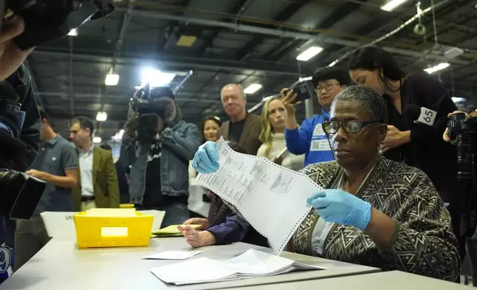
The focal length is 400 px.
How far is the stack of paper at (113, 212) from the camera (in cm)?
153.1
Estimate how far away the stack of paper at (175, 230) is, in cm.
177.7
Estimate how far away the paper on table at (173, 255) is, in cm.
124.0
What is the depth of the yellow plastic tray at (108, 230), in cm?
146.7
